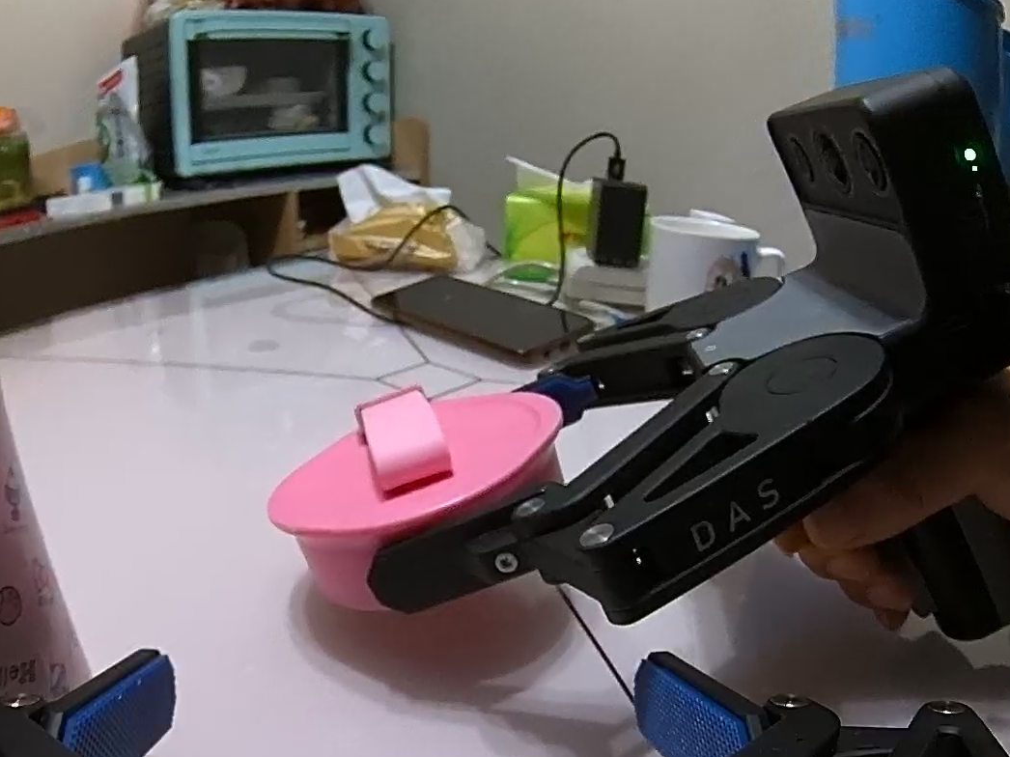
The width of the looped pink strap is 2.1 cm.
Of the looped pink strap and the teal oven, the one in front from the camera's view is the looped pink strap.
